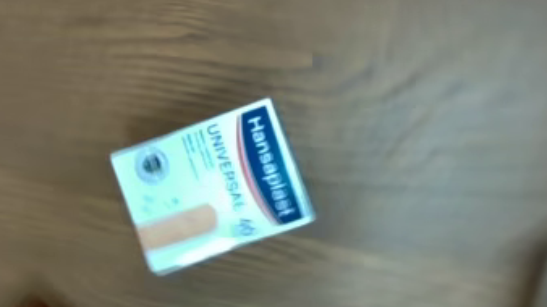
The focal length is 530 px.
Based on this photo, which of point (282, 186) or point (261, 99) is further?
point (261, 99)

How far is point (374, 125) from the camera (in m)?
0.354

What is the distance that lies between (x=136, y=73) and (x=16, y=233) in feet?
0.473

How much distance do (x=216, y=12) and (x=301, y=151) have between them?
110mm

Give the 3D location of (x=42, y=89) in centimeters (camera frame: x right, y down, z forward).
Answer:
(-16.1, -4.4, 36.8)

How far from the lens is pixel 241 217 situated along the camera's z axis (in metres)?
0.325

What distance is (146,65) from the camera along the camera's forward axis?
36.3 centimetres

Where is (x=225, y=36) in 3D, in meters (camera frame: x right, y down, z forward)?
(-0.032, -0.078, 0.360)

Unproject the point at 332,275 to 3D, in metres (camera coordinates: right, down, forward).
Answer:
(0.040, 0.084, 0.356)

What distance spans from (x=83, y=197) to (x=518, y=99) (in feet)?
0.991

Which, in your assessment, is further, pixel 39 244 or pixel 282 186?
pixel 39 244

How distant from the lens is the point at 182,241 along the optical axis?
327 millimetres

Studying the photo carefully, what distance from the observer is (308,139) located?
35.7 cm

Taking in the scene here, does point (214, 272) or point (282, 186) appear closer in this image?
point (282, 186)

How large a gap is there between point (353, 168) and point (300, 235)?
58mm

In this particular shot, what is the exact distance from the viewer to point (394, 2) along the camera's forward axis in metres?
0.354

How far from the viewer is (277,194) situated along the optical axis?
323 mm

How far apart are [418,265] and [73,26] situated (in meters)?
0.287

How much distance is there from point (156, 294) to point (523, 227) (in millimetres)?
255

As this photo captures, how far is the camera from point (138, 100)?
0.364 meters

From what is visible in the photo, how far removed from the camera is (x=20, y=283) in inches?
14.54
